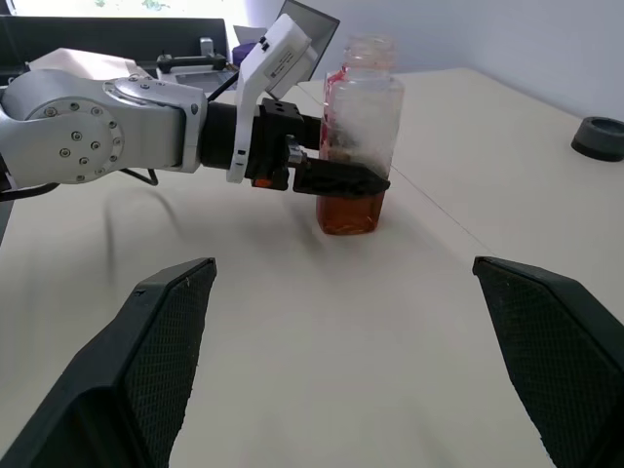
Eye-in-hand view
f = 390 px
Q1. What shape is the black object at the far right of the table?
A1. Round, like a short cylinder

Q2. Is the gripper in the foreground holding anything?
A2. No, its two dark fingers are open with nothing between them.

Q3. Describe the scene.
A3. A silver, white and black robot arm reaches in from the left and grips a clear bottle with reddish-brown liquid at the bottom. The bottle is over a pale tabletop, with a round black object near the right edge. Two dark, textured gripper fingers are in the foreground.

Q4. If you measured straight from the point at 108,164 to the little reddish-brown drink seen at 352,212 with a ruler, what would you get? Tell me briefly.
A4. Best guess: 19.8 centimeters.

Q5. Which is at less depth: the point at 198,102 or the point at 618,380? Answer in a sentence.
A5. The point at 618,380 sits closer.

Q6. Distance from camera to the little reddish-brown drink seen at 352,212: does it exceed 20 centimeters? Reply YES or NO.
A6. YES

